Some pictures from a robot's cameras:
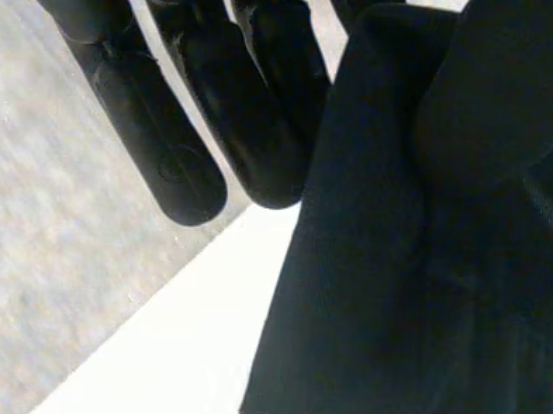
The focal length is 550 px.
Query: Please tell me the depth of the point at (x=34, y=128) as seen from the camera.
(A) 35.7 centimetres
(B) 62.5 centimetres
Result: (B)
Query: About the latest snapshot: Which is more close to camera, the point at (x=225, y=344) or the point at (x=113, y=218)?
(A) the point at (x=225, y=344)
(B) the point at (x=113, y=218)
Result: (A)
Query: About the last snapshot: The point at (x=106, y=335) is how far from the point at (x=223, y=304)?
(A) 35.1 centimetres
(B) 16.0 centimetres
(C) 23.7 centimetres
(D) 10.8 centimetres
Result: (B)
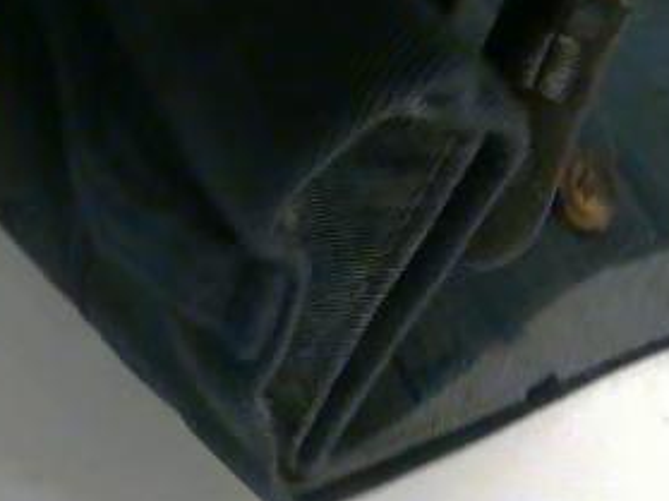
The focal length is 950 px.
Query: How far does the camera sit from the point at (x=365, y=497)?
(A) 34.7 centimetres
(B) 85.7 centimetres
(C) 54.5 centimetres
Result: (A)
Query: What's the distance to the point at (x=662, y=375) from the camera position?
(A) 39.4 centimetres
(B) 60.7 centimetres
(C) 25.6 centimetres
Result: (A)
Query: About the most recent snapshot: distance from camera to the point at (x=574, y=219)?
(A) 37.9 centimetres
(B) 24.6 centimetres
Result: (A)
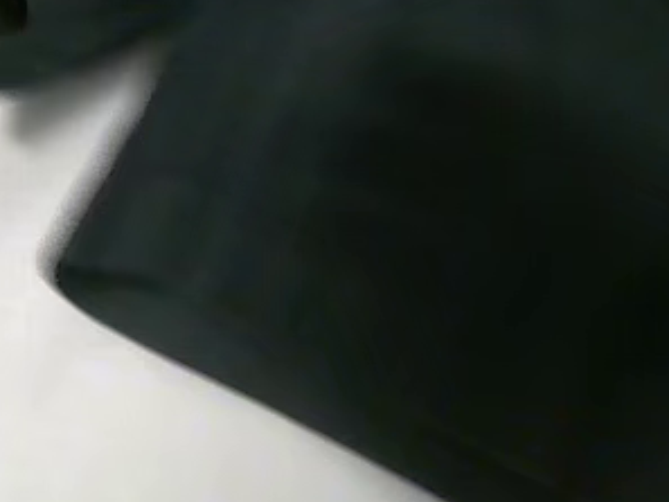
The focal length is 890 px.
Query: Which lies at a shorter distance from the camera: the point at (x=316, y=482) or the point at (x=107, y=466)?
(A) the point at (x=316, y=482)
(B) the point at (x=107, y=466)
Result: (A)
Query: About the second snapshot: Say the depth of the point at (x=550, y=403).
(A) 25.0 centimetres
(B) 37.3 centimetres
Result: (B)
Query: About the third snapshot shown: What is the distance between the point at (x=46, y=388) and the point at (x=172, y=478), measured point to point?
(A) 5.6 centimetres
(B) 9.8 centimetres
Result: (B)
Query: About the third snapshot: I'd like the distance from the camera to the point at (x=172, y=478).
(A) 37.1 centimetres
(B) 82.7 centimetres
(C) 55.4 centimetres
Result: (A)
